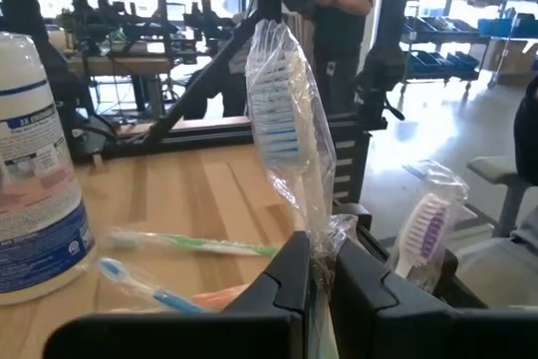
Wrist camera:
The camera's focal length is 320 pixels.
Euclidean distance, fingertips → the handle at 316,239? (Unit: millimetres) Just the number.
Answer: 15
